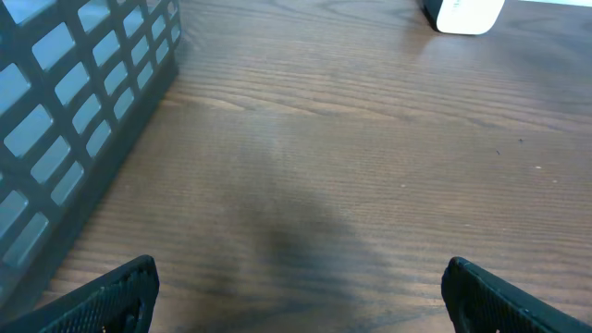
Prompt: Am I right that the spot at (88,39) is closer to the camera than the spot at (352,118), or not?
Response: yes

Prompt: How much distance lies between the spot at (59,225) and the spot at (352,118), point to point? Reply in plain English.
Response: The spot at (352,118) lies at a distance from the spot at (59,225) of about 24.9 cm.

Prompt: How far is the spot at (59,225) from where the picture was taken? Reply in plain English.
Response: Along the camera's viewing axis, the spot at (59,225) is 17.4 cm out.

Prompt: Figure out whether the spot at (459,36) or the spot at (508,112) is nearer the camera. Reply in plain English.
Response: Looking at the spot at (508,112) and the spot at (459,36), what sits nearer the lens is the spot at (508,112).

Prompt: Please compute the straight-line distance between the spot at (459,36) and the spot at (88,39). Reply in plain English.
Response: The real-world distance between the spot at (459,36) and the spot at (88,39) is approximately 45.6 cm.

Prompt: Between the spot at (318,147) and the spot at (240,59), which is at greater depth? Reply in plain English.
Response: Of the spot at (318,147) and the spot at (240,59), the one with the larger depth is the spot at (240,59).

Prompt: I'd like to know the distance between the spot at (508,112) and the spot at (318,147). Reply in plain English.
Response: Straight-line distance, the spot at (508,112) to the spot at (318,147): 22.9 cm.

